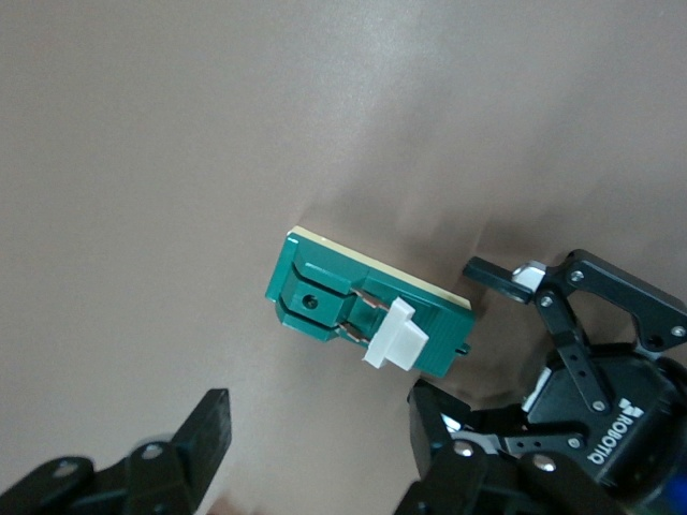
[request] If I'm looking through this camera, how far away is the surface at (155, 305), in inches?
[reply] 11.5 inches.
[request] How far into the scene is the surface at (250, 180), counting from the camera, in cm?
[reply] 25.8 centimetres.
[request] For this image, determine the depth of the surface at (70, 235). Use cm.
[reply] 28.8 centimetres.
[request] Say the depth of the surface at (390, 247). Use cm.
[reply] 25.6 centimetres.
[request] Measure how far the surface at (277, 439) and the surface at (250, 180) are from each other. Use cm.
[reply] 19.2 centimetres.
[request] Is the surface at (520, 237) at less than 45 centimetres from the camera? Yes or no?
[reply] Yes.
